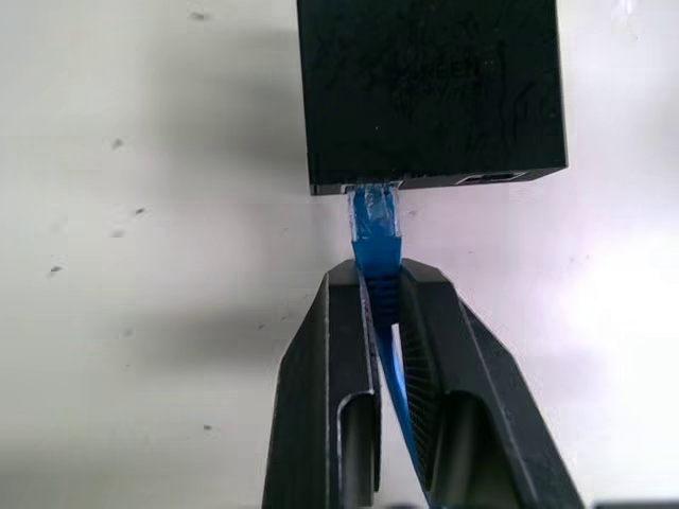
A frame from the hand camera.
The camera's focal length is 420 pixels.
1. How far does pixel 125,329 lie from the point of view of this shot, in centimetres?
10.4
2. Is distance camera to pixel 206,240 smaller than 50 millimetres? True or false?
False
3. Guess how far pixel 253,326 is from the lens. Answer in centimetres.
10.6
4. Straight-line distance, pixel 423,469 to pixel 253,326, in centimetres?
5.3
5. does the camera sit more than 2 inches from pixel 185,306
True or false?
True
